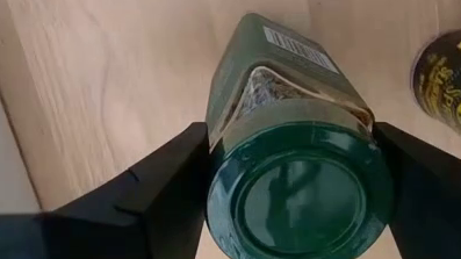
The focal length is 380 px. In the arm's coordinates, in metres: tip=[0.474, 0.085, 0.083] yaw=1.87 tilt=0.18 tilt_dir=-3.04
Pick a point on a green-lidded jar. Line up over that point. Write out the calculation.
Green-lidded jar: at (300, 201)
Spot straight below the gripper: (293, 143)
Offset right in the picture ≈ -0.001 m
Offset up in the picture ≈ -0.005 m
Picture right, in the arm's axes = (cos(yaw), sin(yaw)) = (cos(1.87), sin(1.87)) = (-0.295, 0.956)
Picture up, in the arm's axes = (-sin(yaw), cos(yaw)) = (-0.956, -0.295)
Move = offset right × picture right + offset up × picture up = -0.001 × (-0.295, 0.956) + (-0.005) × (-0.956, -0.295) = (0.005, 0.001) m
Target = tip + move = (0.474, 0.085) + (0.005, 0.001) = (0.479, 0.086) m
Length of the move = √(0.005² + 0.001²) = 0.005 m
Lined up already (within 0.02 m)? 0.005 < 0.02, so yes
